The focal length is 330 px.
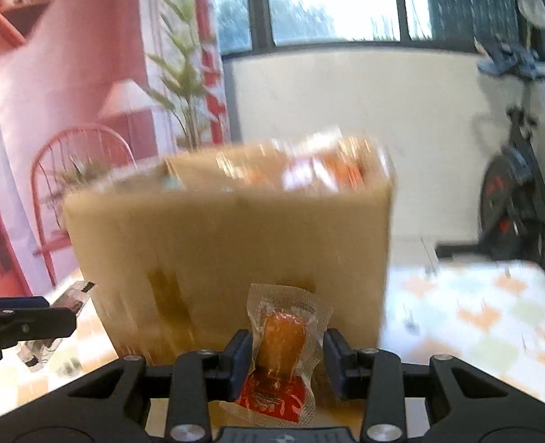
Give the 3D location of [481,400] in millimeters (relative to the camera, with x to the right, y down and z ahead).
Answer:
(46, 38, 55)

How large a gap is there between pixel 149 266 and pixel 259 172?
19.8cm

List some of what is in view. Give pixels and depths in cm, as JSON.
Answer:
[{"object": "worktop", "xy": [512, 315], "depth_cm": 35.0}, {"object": "small sausage pack", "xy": [283, 353], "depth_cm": 12.9}]

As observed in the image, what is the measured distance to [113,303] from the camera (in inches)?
11.65

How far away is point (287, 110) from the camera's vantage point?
1599 millimetres

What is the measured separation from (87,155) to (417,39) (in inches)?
62.50

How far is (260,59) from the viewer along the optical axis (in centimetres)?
153.1

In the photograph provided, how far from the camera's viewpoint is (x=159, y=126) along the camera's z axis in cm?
121.5

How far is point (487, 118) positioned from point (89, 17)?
1.767 metres

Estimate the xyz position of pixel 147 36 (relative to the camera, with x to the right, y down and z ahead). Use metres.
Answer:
(-0.480, -0.720, 1.086)

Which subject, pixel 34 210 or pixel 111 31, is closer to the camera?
pixel 34 210

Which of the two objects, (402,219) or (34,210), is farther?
(402,219)

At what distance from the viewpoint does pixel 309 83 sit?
5.012ft

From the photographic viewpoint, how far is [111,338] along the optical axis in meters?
0.329

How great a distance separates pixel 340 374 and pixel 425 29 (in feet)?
6.090

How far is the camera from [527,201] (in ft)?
3.246

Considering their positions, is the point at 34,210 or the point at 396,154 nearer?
the point at 34,210

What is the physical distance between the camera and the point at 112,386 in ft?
0.245
